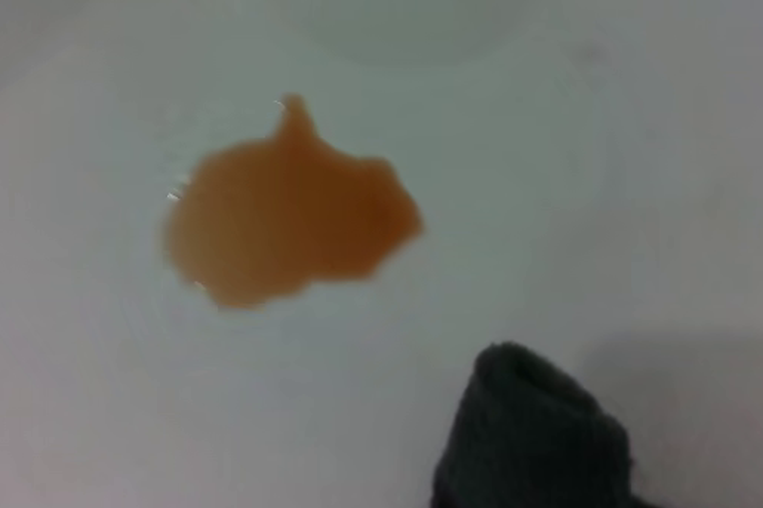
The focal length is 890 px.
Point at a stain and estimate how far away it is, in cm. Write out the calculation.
Position in the image: (282, 212)
Opposite edges: (200, 285), (367, 157)
Size in pixels = sqrt((367 - 200)^2 + (285 - 157)^2) = 210 px
True size: about 5.3 cm
Distance = focal length * true size / size in pixels = 890 * 5.3 / 210 = 22.5 cm
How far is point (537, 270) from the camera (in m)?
0.23
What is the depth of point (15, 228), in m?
0.23
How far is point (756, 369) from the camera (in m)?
0.22
